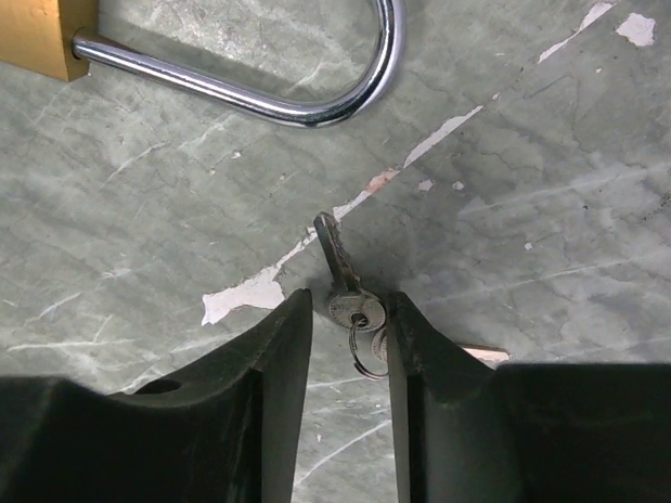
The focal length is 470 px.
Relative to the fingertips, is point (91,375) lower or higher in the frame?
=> lower
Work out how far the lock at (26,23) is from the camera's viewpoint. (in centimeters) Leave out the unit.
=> 9.8
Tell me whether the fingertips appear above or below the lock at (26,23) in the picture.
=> below
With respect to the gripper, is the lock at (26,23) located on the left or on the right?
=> left
